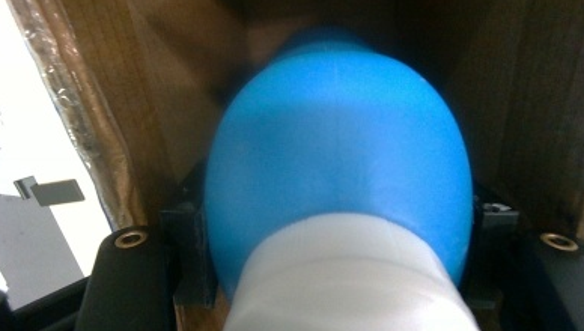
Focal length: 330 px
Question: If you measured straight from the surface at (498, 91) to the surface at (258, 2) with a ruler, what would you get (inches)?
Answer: 6.0 in

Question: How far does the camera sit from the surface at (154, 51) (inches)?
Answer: 3.4 in

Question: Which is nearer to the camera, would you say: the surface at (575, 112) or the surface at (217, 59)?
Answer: the surface at (575, 112)

